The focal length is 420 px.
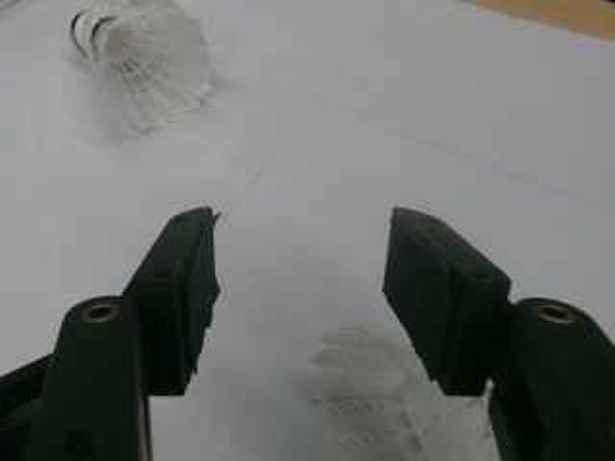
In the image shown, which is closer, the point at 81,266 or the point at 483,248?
the point at 81,266

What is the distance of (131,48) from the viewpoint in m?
0.226

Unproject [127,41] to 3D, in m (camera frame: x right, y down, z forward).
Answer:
(-0.100, -0.106, 0.223)

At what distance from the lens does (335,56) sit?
27.4 cm

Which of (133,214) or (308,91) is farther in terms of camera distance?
(308,91)

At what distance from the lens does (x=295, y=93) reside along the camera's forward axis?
0.824 ft

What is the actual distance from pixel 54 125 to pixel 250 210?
128 mm

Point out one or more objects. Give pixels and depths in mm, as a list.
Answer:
- shuttlecock (145, 58): 231 mm

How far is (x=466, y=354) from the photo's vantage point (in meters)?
0.082

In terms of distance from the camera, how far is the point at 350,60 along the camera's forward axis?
0.273m

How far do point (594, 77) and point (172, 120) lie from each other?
10.40 inches

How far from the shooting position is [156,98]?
0.781 ft

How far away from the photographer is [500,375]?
0.078m

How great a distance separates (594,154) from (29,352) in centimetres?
29.4

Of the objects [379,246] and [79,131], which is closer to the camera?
[379,246]

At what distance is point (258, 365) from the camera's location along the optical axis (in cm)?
16.1

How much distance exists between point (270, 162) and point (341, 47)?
0.113 meters

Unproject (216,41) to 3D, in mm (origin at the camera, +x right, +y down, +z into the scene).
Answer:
(-61, -127, 275)
